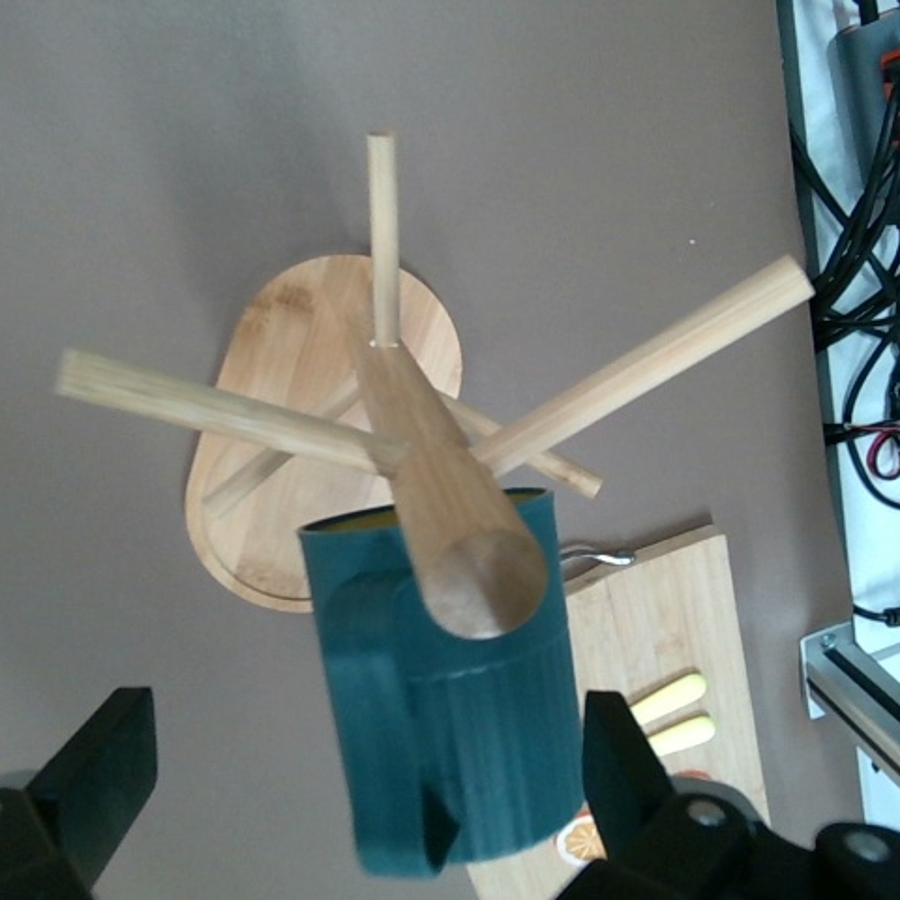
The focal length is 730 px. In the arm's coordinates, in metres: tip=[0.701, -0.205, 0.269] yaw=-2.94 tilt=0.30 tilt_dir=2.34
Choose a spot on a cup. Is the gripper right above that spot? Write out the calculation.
Cup: at (456, 709)
Spot straight below the gripper: (367, 723)
Error right in the image ≈ 0.019 m
Error up in the image ≈ 0.005 m
Image right, in the arm's axes = (cos(yaw), sin(yaw)) = (cos(-2.94), sin(-2.94)) = (-0.980, -0.200)
Image up, in the arm's axes = (-sin(yaw), cos(yaw)) = (0.200, -0.980)
Move = error right · image right + error up · image up = 0.019 · (-0.980, -0.200) + 0.005 · (0.200, -0.980) = (-0.018, -0.009) m
Target = tip + move = (0.701, -0.205) + (-0.018, -0.009) = (0.683, -0.214) m
Distance to move = √((-0.018)² + (-0.009)²) = 0.02012 m
Lined up (within 0.02 m)? 0.02012 ≥ 0.02, so no
